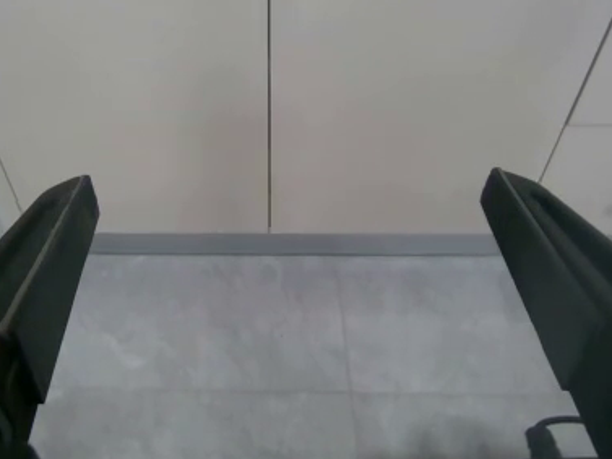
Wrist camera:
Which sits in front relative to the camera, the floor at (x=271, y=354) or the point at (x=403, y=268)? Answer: floor at (x=271, y=354)
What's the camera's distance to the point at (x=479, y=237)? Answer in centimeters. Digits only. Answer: 99.0
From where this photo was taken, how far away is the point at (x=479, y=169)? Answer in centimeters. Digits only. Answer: 81.8
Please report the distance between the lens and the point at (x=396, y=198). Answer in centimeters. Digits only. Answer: 85.3
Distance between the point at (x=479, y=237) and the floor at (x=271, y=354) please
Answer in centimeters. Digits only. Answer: 42.8
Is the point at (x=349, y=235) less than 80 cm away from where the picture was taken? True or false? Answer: false
